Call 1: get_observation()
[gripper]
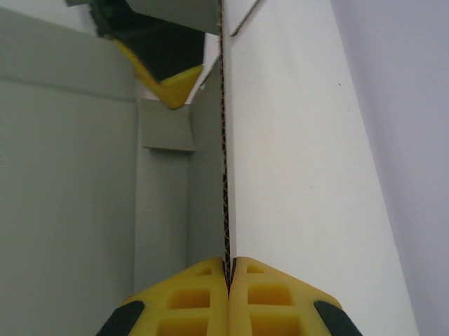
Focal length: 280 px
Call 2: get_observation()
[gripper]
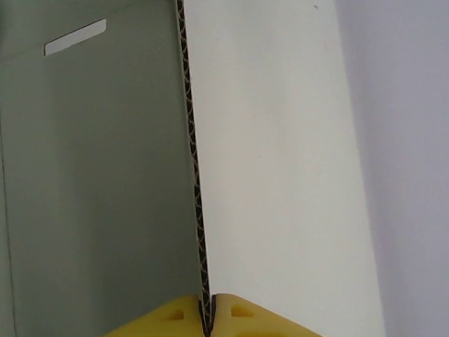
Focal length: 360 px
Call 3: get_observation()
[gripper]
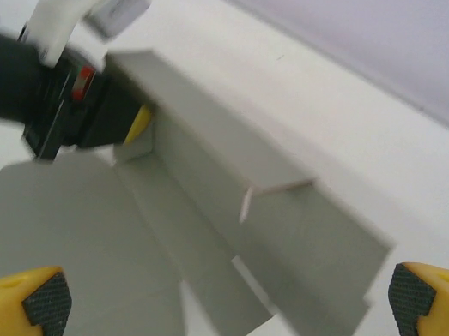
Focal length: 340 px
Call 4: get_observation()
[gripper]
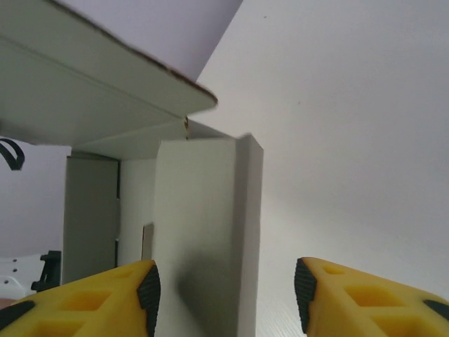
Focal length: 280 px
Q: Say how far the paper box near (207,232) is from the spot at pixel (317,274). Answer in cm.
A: In the real scene, the paper box near (207,232) and the spot at pixel (317,274) are separated by 3.8 cm, point to point.
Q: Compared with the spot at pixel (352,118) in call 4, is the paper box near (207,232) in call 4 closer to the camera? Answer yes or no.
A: yes
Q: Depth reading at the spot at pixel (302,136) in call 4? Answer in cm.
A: The camera sees the spot at pixel (302,136) in call 4 at a depth of 33.4 cm.
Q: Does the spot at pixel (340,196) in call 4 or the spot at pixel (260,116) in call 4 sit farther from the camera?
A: Comparing the spot at pixel (260,116) in call 4 and the spot at pixel (340,196) in call 4, the more distant object is the spot at pixel (260,116) in call 4.
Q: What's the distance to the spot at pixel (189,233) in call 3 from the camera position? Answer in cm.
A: The estimated depth of the spot at pixel (189,233) in call 3 from the camera is 32.1 cm.
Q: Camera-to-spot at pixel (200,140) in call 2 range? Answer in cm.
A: Looking through the camera, the spot at pixel (200,140) in call 2 is about 26.1 cm away.
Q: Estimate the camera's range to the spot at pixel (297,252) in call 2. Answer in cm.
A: The spot at pixel (297,252) in call 2 is at a depth of 34.5 cm.
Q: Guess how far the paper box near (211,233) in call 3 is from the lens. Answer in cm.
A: Looking through the camera, the paper box near (211,233) in call 3 is about 32.0 cm away.
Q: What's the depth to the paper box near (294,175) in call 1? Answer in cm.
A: The distance between the camera and the paper box near (294,175) in call 1 comes out to 34.3 cm.
